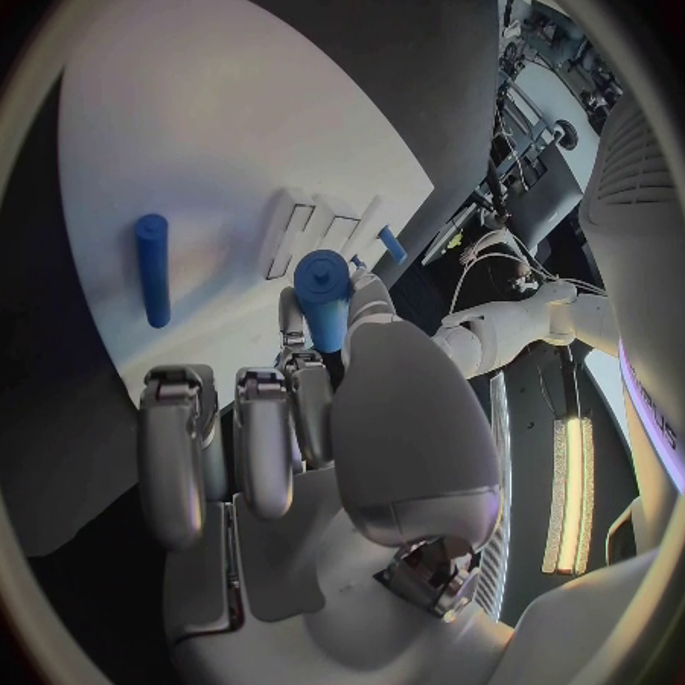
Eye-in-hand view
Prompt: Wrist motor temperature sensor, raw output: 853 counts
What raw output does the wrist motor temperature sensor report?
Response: 853 counts

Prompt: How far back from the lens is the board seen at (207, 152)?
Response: approximately 60 millimeters

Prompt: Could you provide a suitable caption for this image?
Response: A robotic hand at work over a white tabletop.

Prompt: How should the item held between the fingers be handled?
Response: It should be gripped securely around its sides and kept steady so that it does not slip.

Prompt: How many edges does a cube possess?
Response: Twelve edges

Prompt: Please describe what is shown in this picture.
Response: A grey robotic hand grips a blue cylinder above a white surface on which other blue cylinders and a white slotted holder can be seen.

